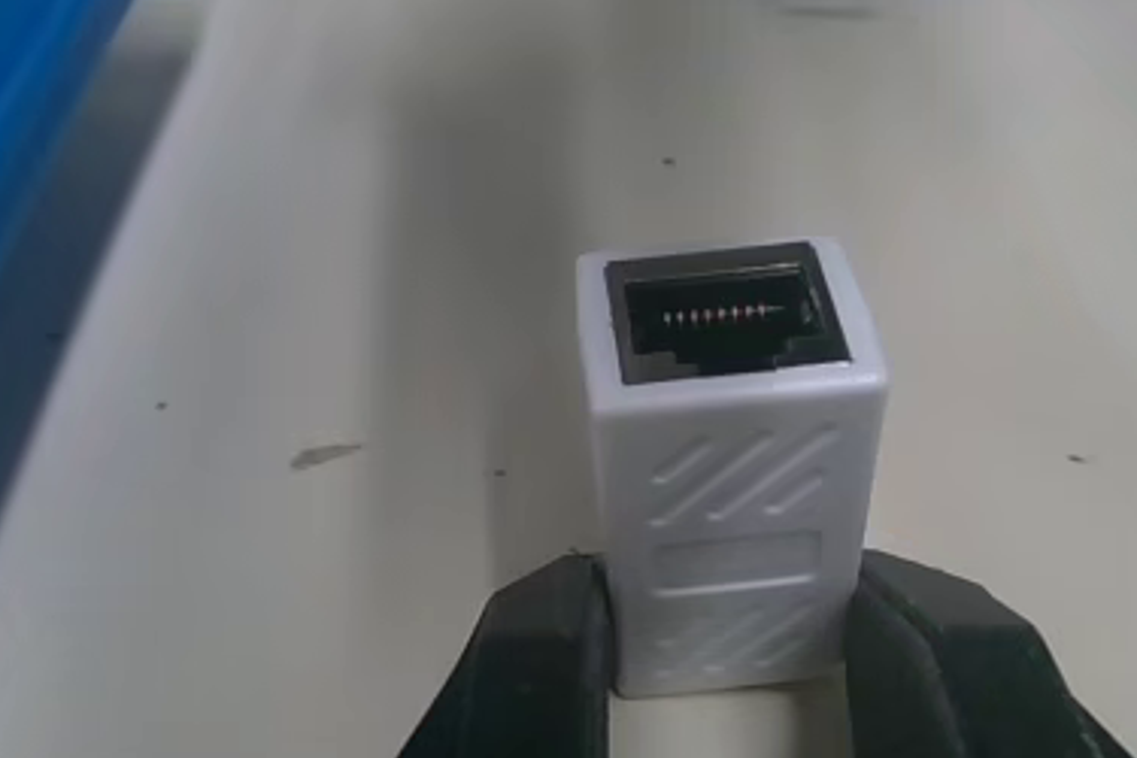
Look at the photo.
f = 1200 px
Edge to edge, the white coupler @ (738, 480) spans 20 mm.
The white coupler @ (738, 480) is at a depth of 86 mm.
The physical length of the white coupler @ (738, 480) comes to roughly 36 mm.
